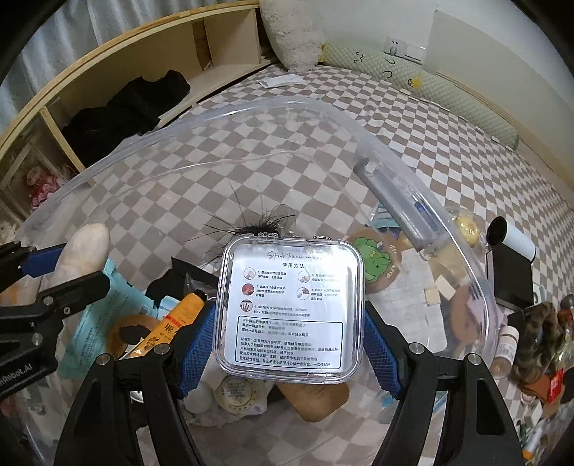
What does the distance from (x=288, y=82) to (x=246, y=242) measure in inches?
26.12

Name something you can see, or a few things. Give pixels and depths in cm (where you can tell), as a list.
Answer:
- green cartoon coaster (375, 260): 28.3 cm
- clear square case (288, 308)
- long clear pen case (398, 204)
- black-and-white lint roller (513, 244)
- orange tube (179, 319): 19.5 cm

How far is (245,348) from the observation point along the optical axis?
3.96 inches

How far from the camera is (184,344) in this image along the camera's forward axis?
76 mm

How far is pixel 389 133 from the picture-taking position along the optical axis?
45.1 centimetres

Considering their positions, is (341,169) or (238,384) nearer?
(238,384)

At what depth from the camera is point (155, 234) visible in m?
0.318

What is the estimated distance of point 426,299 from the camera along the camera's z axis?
232 millimetres

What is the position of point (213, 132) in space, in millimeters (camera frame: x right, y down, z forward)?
(-170, -258, 433)

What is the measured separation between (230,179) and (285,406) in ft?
1.198

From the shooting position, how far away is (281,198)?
1.184 feet

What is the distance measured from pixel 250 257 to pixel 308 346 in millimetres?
55

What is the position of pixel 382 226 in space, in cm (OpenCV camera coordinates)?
(14.4, -3.1, 31.9)

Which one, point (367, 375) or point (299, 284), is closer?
point (299, 284)

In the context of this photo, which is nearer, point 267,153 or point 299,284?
point 299,284

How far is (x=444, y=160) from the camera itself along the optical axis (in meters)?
0.406

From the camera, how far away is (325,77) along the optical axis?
0.588 metres

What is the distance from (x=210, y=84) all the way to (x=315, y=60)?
403 mm
